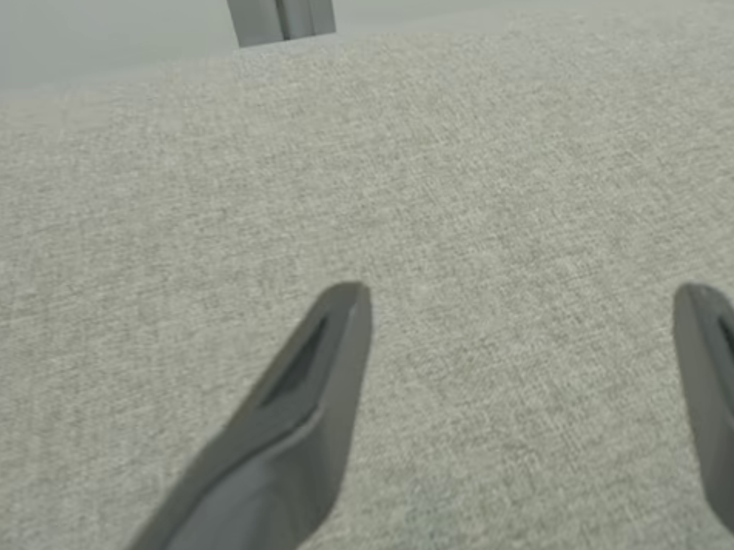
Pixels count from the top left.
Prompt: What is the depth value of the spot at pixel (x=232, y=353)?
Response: Looks like 164 mm.

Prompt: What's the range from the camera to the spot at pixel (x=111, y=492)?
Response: It's about 143 mm away.

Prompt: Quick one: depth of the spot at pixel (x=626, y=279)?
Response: I'd say 165 mm.

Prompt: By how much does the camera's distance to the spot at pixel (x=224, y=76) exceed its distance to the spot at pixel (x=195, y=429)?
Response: It's 137 mm farther away.

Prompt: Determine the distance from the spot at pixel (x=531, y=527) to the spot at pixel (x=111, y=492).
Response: My estimate is 75 mm.

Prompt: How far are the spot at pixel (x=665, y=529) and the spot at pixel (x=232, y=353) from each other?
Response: Just about 93 mm.

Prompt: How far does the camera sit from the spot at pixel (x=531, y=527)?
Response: I'd say 125 mm.

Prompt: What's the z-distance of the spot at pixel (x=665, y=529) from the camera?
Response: Looks like 120 mm.

